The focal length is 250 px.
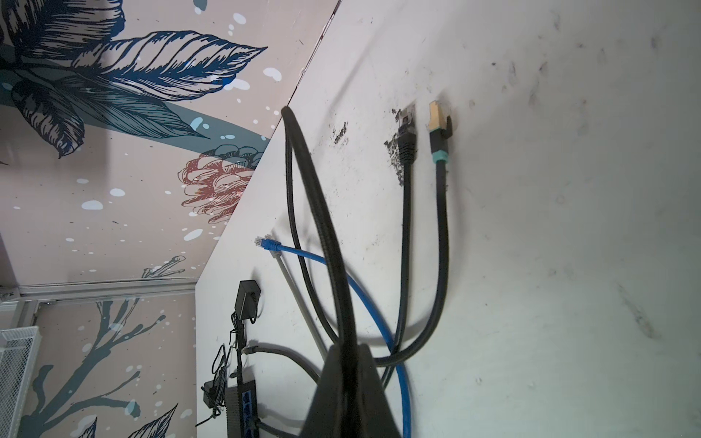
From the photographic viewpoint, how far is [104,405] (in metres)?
0.612

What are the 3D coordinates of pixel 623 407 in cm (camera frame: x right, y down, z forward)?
(11.9, 7.8, 10.6)

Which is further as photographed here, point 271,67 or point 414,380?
point 271,67

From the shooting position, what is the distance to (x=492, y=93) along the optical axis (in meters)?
0.158

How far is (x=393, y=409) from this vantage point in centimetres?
19.4

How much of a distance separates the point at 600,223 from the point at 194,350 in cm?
97.6

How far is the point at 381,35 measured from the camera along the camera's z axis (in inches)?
9.51

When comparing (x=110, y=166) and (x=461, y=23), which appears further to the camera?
(x=110, y=166)

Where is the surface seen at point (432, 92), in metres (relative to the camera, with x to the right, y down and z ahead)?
(0.065, -0.090, 0.192)

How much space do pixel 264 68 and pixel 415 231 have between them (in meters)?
0.348

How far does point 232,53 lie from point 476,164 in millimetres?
372

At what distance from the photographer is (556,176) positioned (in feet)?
0.426

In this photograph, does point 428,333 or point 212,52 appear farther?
point 212,52

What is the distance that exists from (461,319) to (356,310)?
0.101 meters

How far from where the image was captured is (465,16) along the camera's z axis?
17.6 centimetres

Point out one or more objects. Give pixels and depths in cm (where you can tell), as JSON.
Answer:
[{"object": "switch", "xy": [243, 411], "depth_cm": 36.4}, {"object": "black braided cable", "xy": [305, 171]}]

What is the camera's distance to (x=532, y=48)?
143 millimetres

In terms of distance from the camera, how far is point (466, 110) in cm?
17.0
